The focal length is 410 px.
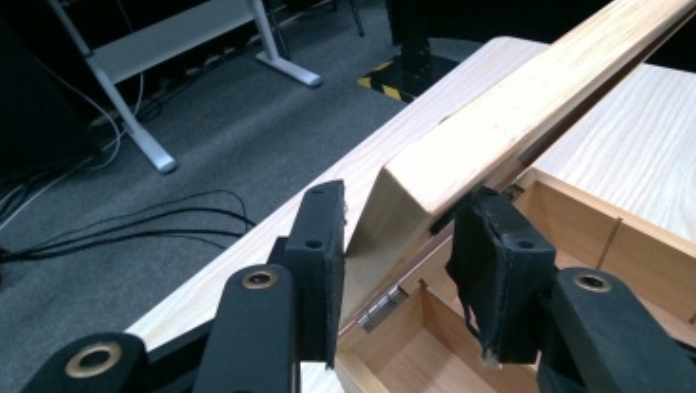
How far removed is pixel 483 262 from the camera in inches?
3.23

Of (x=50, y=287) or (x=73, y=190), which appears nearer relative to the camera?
(x=50, y=287)

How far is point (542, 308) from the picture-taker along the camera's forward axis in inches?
2.83

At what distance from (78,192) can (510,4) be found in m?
1.713

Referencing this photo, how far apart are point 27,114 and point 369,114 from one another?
124.1 centimetres

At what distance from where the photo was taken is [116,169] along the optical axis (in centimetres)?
172.1

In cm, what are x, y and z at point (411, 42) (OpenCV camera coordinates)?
(26.1, -62.7, 166.1)

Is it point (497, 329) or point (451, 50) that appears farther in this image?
point (451, 50)

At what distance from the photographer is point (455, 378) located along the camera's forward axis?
12.22 inches

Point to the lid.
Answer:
(495,130)

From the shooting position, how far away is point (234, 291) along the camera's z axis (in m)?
0.068

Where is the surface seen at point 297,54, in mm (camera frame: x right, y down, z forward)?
(-269, -769, 2224)

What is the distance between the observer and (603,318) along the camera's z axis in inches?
2.36

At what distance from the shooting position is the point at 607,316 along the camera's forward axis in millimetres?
60

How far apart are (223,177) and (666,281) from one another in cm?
145.9

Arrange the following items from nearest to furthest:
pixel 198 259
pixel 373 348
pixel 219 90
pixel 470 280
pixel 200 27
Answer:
1. pixel 470 280
2. pixel 373 348
3. pixel 198 259
4. pixel 200 27
5. pixel 219 90

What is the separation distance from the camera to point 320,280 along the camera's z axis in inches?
3.01

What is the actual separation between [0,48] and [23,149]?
41.9 cm
